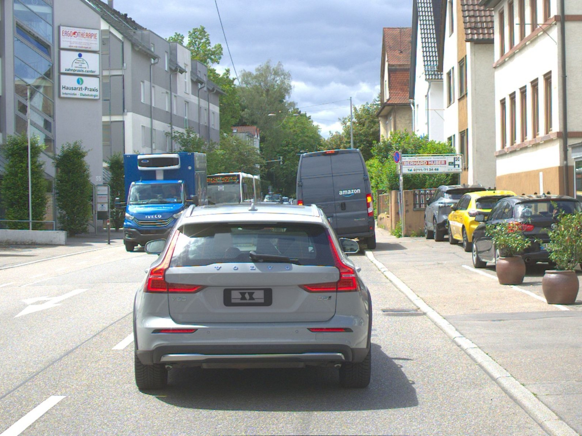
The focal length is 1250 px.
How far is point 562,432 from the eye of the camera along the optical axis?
797cm

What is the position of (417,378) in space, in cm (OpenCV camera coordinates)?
(109, 137, 1074)

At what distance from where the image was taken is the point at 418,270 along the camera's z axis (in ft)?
83.6

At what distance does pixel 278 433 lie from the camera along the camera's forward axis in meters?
8.21

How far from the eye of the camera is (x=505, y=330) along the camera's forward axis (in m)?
14.1

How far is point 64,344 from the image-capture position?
519 inches

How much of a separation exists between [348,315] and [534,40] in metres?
28.4

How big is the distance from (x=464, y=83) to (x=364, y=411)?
44.5m

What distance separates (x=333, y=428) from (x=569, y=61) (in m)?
23.8

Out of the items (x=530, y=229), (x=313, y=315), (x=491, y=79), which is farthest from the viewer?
(x=491, y=79)

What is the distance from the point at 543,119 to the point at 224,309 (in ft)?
88.0

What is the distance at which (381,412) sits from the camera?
901 cm

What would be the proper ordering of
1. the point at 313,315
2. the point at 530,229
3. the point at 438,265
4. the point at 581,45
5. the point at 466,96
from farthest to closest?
the point at 466,96 → the point at 581,45 → the point at 438,265 → the point at 530,229 → the point at 313,315

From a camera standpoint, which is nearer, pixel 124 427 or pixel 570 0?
pixel 124 427

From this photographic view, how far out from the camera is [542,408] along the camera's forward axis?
8907 millimetres

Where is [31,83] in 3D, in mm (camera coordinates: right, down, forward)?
(-11311, -5853, 54419)

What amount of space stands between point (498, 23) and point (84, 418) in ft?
131

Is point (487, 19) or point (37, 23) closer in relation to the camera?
point (487, 19)

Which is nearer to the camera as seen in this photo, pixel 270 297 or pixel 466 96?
pixel 270 297

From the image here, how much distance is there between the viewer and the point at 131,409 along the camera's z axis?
9156mm

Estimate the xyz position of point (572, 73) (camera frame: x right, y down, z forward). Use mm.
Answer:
(6934, -3538, 30630)

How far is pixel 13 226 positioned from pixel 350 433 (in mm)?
47430

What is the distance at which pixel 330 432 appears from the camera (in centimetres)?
821
